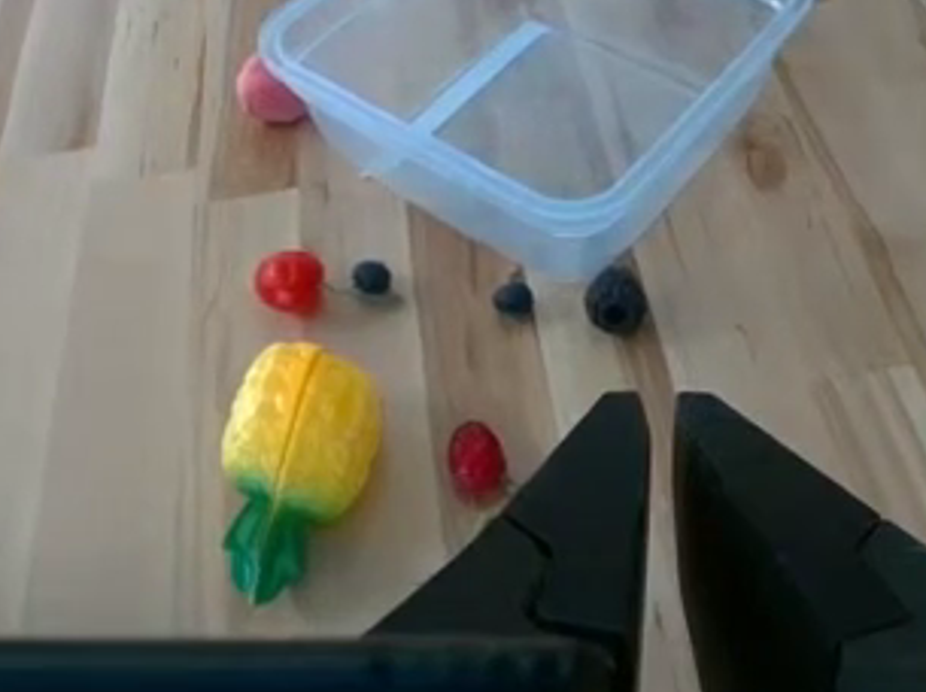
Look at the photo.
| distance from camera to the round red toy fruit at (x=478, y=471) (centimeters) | 32.7 |
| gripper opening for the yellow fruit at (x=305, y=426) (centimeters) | 4.4 |
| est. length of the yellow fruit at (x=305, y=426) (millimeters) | 74 |
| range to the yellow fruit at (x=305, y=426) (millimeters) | 305 |
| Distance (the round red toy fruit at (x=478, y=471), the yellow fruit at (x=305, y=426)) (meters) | 0.059 |
